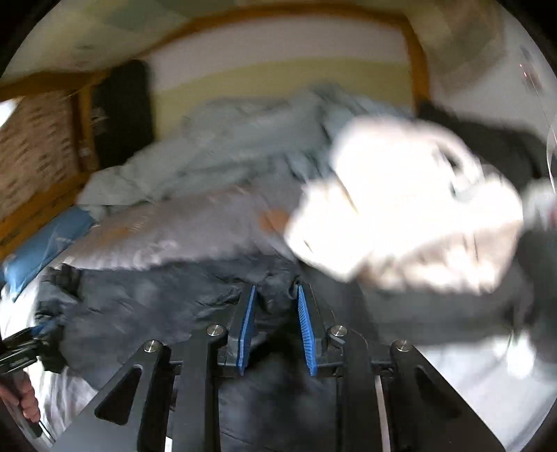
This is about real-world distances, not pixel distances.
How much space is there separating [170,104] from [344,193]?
1.124 metres

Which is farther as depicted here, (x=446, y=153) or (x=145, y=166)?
(x=145, y=166)

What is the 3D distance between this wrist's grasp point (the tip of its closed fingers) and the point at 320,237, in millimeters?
113

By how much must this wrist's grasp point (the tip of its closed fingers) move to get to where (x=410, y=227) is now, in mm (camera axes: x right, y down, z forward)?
(126, -43, 48)

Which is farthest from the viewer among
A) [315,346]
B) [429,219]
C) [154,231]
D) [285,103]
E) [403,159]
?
[285,103]

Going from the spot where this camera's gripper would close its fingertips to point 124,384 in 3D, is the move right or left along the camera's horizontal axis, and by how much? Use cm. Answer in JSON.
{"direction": "left", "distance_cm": 5.3}

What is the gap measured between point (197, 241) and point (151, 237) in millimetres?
173

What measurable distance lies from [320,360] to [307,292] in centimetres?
4.5

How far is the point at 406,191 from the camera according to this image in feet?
0.604

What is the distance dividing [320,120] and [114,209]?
953 mm

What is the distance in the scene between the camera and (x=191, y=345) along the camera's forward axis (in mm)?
66

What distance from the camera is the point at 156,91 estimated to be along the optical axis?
0.835 m

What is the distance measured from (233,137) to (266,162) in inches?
6.03

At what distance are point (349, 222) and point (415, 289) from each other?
0.107 m

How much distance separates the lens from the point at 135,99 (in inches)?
30.89

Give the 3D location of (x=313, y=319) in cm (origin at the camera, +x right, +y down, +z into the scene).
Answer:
(1.5, 3.6, 8.5)

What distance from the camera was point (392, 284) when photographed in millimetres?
206

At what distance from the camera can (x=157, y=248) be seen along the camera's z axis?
48.3 centimetres

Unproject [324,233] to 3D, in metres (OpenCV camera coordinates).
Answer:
(0.050, -0.001, 0.227)

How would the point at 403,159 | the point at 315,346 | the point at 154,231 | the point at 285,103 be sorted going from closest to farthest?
the point at 315,346 < the point at 403,159 < the point at 154,231 < the point at 285,103

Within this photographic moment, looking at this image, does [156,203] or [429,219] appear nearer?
[429,219]

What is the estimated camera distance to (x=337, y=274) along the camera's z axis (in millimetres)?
204

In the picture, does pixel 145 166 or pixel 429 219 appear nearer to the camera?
pixel 429 219

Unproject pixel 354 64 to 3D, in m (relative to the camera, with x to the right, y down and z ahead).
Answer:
(0.390, -0.871, 0.785)

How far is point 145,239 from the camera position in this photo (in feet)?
1.737

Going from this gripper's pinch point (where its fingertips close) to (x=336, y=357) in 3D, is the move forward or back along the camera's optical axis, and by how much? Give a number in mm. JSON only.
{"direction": "back", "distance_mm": 63}

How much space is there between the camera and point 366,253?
0.637ft
